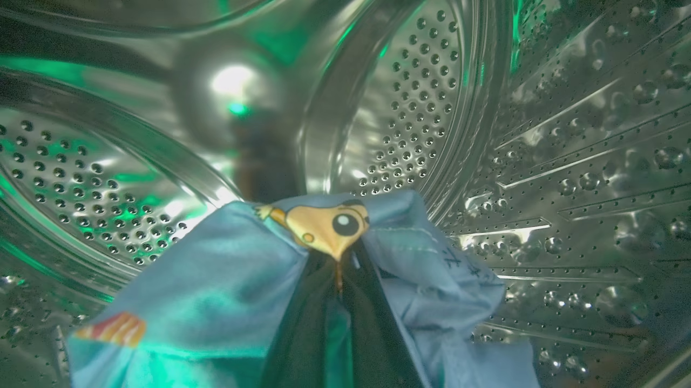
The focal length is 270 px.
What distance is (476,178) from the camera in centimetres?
28.3

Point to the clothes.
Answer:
[216,286]

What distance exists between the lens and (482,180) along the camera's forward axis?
0.28m

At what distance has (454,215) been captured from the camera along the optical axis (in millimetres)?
306
